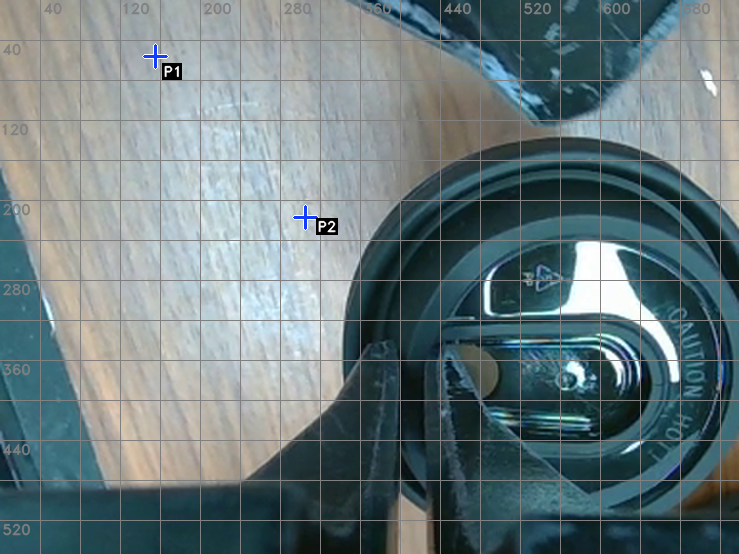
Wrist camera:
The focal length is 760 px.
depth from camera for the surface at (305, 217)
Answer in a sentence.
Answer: The surface at (305, 217) lies at roughly 25.1 cm from the camera.
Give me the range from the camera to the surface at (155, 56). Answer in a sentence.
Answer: Along the camera's viewing axis, the surface at (155, 56) is 23.7 cm out.
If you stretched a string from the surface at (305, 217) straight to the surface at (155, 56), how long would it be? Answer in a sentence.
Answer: distance from the surface at (305, 217) to the surface at (155, 56) is roughly 6.8 cm
